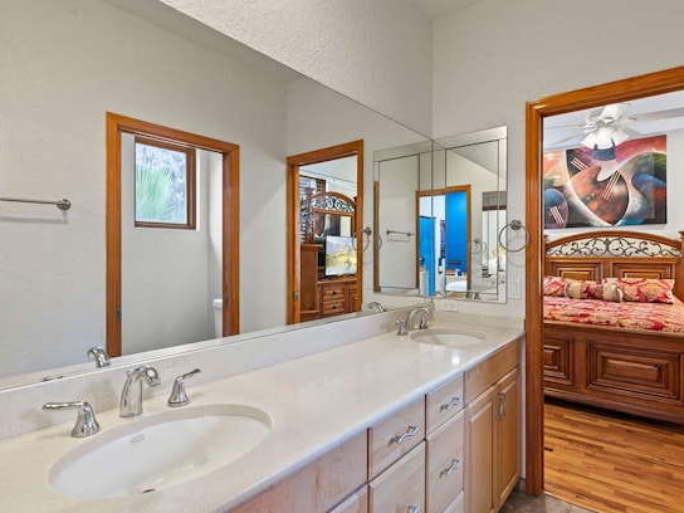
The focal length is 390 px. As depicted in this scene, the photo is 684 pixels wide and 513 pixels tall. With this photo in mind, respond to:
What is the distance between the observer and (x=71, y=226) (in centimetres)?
102

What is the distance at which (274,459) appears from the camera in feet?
2.59

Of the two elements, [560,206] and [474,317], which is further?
[560,206]

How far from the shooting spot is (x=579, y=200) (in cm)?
492

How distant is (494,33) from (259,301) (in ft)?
6.68

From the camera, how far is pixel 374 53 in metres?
2.03

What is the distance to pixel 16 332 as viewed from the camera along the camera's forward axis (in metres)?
0.94

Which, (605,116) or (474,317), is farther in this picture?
(605,116)

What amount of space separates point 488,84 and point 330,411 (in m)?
2.07

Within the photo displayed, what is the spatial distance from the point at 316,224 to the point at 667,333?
287cm

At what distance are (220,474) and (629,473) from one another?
259cm

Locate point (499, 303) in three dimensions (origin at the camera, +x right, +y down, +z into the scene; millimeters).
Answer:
(913, 273, 2176)

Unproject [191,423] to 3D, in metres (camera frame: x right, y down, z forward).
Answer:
(-0.40, 0.44, 1.05)

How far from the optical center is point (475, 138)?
2299 millimetres

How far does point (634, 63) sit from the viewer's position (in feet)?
5.82

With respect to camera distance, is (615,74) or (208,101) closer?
(208,101)

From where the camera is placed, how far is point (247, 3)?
1.41 m

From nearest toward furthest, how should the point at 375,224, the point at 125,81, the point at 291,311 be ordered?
1. the point at 125,81
2. the point at 291,311
3. the point at 375,224

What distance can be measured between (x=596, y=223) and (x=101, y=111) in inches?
213

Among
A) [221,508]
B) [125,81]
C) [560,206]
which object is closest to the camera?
[221,508]

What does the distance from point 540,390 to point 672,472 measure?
3.49 ft

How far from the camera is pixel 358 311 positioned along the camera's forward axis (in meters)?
1.99

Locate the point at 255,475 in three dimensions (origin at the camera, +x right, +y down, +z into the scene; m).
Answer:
(-0.16, 0.41, 0.73)
